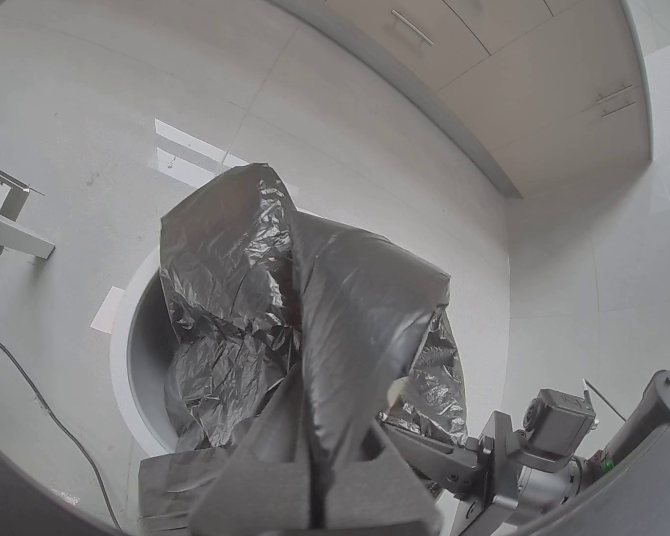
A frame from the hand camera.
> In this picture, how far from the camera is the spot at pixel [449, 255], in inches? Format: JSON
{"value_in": 30.5}
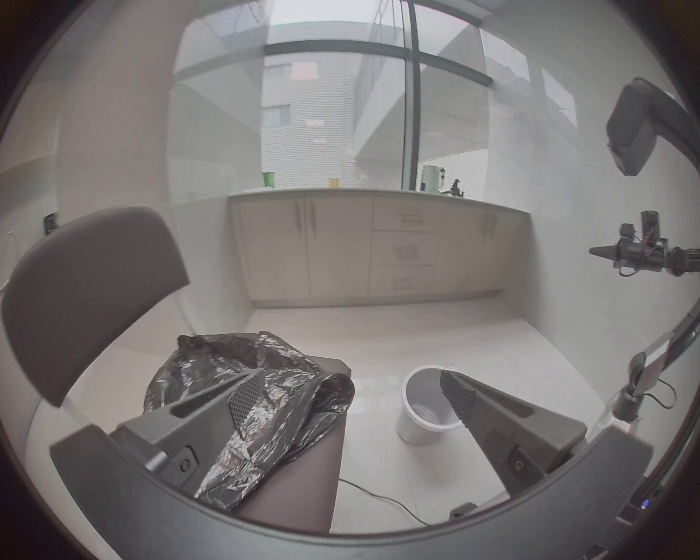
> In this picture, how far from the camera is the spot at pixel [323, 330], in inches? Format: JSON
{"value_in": 44.1}
